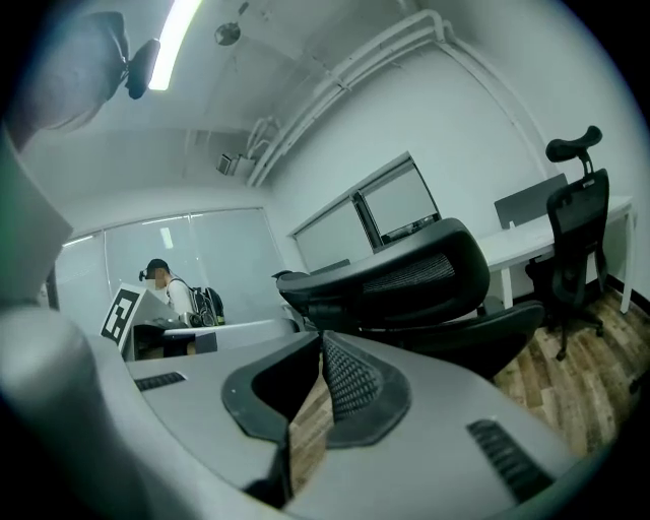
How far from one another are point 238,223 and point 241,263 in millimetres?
625

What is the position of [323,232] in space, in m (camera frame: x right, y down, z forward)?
(-0.011, -0.383, 2.292)

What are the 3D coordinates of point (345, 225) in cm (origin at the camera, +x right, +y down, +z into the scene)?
(29.1, -42.3, 202.2)

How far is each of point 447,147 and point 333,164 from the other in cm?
126.6

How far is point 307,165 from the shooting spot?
79.18 inches

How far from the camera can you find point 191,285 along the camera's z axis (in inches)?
59.85

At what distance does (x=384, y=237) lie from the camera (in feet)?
5.801

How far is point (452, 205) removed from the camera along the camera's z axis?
3.557 ft

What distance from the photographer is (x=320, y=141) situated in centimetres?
177.5

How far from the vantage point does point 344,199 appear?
193.5 cm

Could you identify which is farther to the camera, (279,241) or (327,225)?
(279,241)

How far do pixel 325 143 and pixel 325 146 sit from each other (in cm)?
4.3

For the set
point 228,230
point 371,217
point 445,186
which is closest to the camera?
point 445,186

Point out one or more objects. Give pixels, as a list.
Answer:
- chair (406, 279)

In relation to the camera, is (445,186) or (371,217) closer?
(445,186)

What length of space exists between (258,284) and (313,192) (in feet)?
5.053

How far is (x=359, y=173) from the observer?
1578 millimetres

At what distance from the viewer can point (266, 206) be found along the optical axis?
99.73 inches
